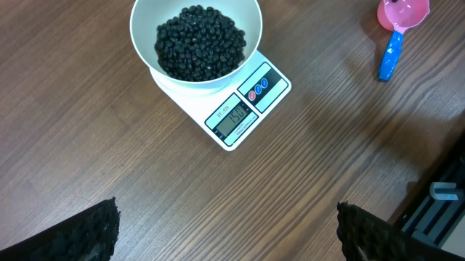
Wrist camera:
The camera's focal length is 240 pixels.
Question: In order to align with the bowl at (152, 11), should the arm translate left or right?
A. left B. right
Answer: A.

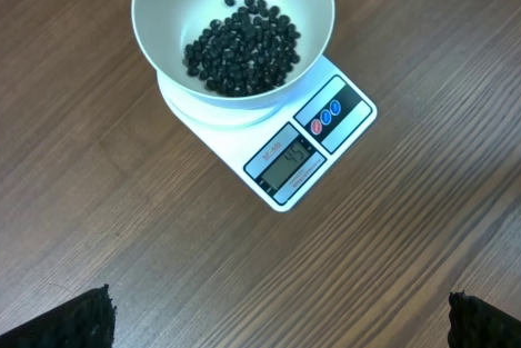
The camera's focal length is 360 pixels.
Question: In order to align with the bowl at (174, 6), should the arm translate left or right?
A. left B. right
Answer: A.

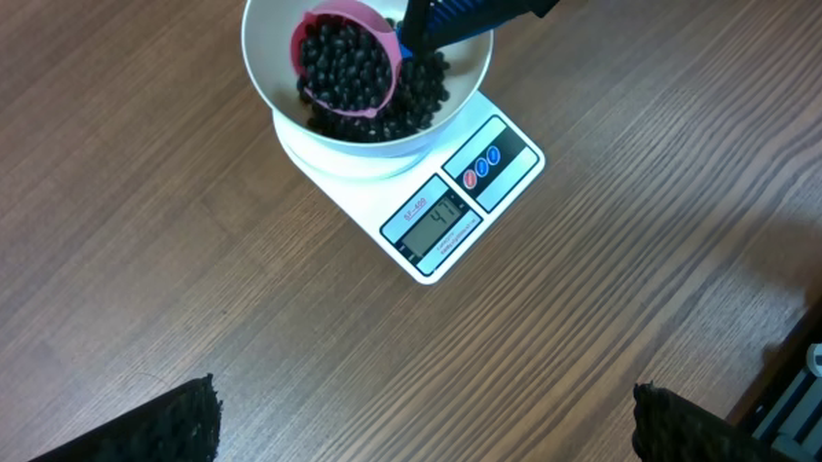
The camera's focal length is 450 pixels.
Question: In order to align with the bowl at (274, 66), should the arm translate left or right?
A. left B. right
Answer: A.

